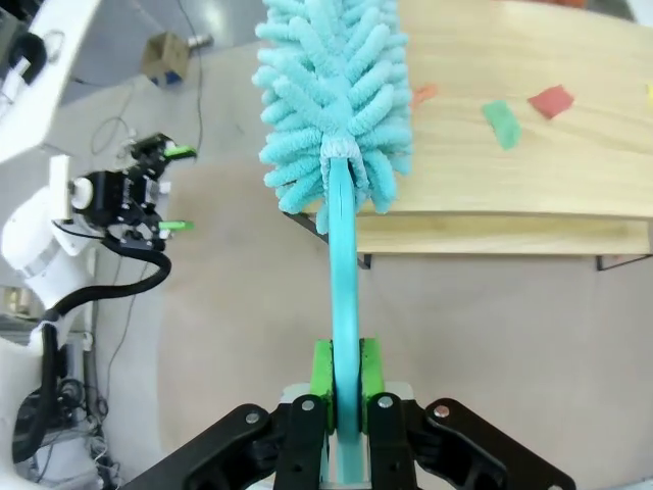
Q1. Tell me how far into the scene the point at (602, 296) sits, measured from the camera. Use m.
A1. 0.476

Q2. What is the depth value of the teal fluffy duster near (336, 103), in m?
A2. 0.122

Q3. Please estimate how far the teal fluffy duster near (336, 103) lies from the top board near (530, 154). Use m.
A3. 0.171

